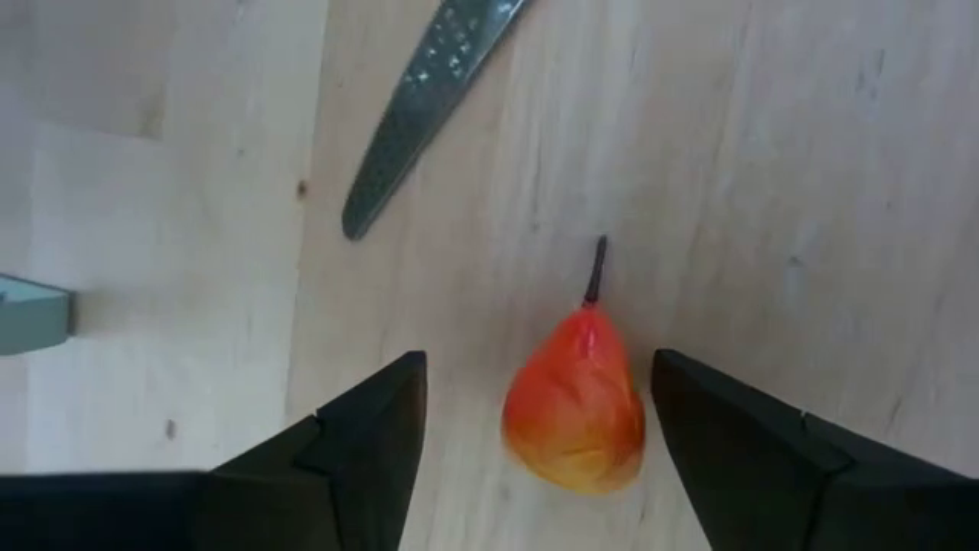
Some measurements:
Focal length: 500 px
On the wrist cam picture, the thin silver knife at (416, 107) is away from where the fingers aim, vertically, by 5.4 centimeters up.
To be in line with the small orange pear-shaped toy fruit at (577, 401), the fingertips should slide 0.5 centimeters right.
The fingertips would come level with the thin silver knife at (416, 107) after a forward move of 2.1 centimeters.
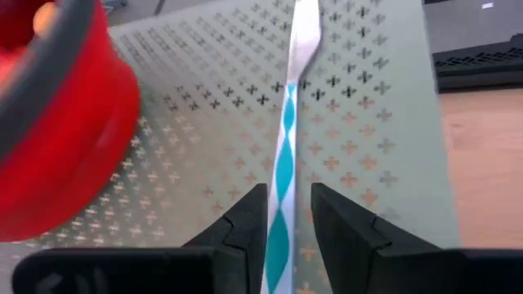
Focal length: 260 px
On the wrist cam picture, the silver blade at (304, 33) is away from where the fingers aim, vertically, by 6.6 centimeters up.
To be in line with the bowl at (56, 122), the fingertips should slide 9.6 centimeters left.
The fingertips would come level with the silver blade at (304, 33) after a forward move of 8.3 centimeters.
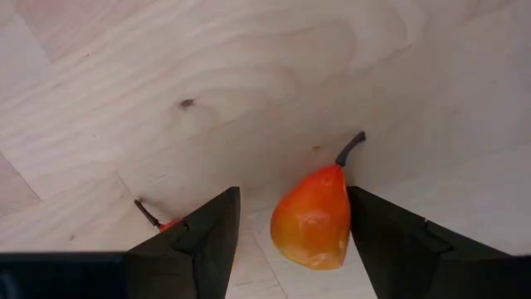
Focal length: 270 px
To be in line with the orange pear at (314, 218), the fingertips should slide 0.5 centimeters right.
